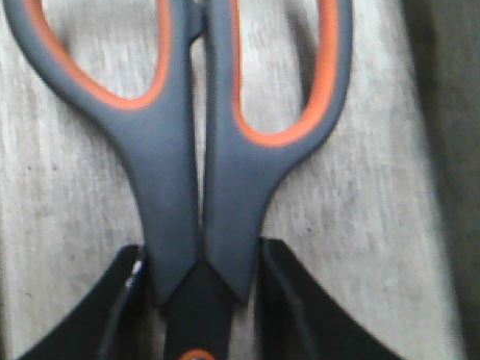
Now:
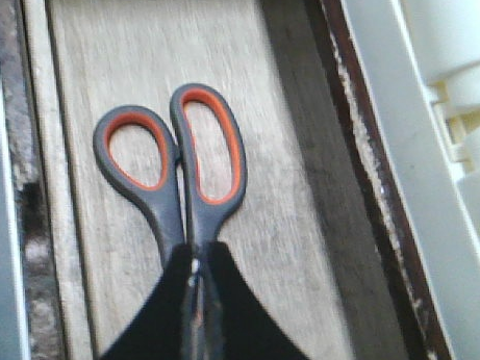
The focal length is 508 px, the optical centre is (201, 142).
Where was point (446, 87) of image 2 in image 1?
out of view
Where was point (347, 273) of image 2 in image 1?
[475, 272]
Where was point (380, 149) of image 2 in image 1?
out of view
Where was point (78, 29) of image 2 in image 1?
out of view
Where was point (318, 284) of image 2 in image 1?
[420, 291]
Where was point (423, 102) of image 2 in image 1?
out of view
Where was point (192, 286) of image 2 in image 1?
on the gripper
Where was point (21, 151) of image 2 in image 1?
out of view
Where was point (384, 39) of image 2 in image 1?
out of view
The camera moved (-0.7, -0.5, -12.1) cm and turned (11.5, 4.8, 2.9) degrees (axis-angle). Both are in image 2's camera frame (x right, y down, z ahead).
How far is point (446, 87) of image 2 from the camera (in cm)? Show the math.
Match in image 1: out of view, so can't triangulate
Depth ≈ 17.2 cm
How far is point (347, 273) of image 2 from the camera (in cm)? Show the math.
Match in image 1: (475, 272)
Lens distortion: small
Corrected for the turn = (475, 272) rotated by (-11.5, -4.8, -2.9) degrees = (448, 366)
Disparity in x = 448 − 347 = 101 px
Pixels from centre = 448 − 201 = 247 px
Depth = (focal length × move right − pixels from centre × move ahead) ÷ disparity = (508 × (-0.7) − 247 × (-12.1)) ÷ 101 = (-355.6 − (-2988.7)) ÷ 101 = 2633.1 ÷ 101 = 26.1 cm
